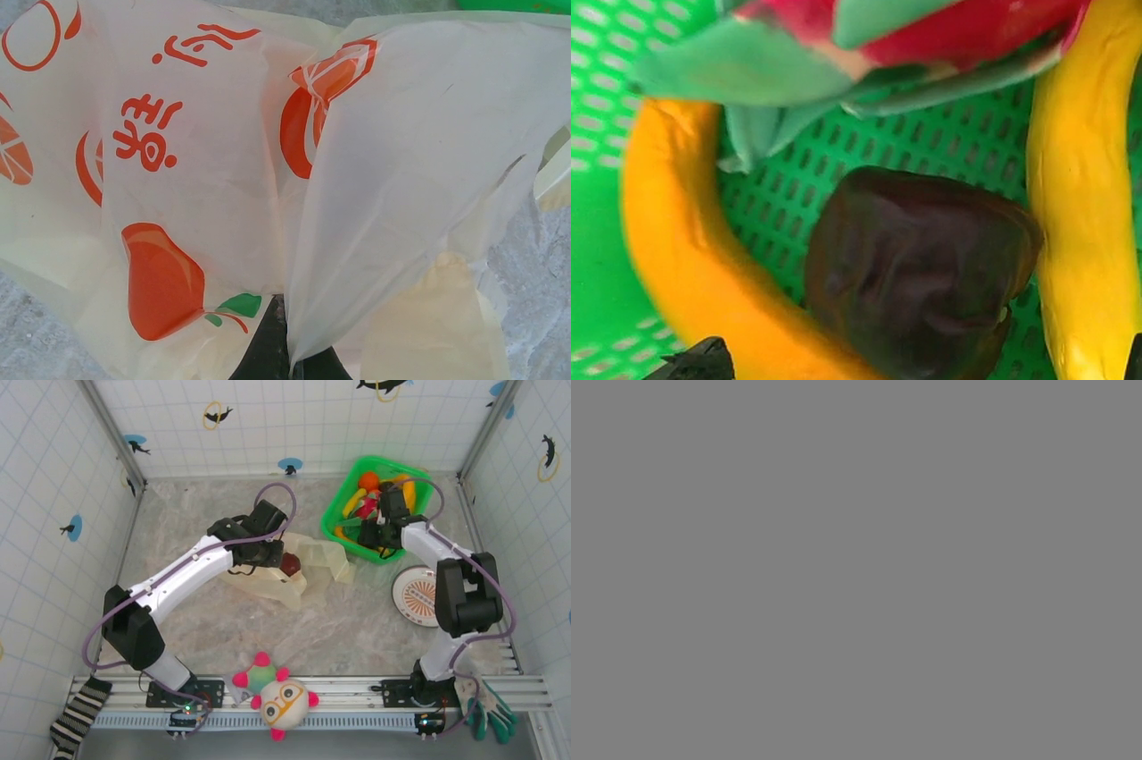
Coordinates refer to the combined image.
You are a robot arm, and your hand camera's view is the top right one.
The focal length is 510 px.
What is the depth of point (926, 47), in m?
0.108
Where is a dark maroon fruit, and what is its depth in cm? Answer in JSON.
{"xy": [921, 295], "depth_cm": 11.0}
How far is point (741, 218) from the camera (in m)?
0.180
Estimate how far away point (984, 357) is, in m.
0.117
